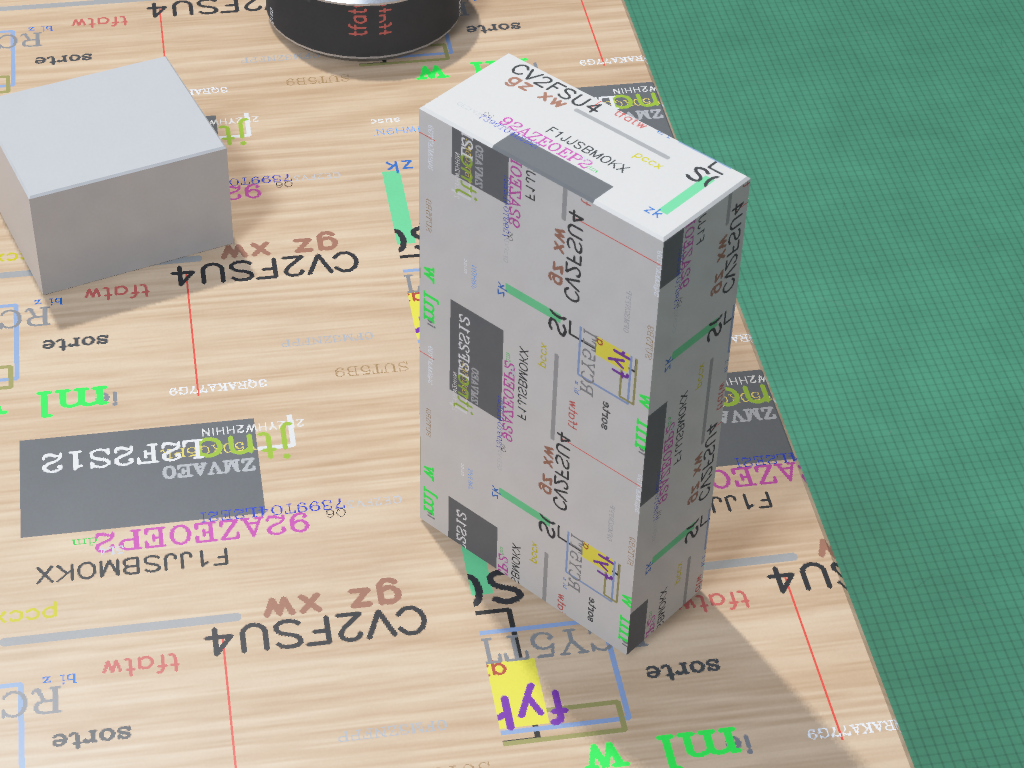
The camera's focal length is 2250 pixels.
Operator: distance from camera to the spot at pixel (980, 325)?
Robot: About 219.7 centimeters.
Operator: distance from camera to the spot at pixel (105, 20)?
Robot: About 97.2 centimeters.
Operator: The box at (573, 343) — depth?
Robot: About 64.8 centimeters.
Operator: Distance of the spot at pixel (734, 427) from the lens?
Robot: About 79.1 centimeters.
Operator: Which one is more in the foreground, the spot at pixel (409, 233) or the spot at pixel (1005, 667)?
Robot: The spot at pixel (409, 233).
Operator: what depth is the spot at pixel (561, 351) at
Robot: About 65.4 centimeters.
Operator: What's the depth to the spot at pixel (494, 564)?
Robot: About 73.6 centimeters.
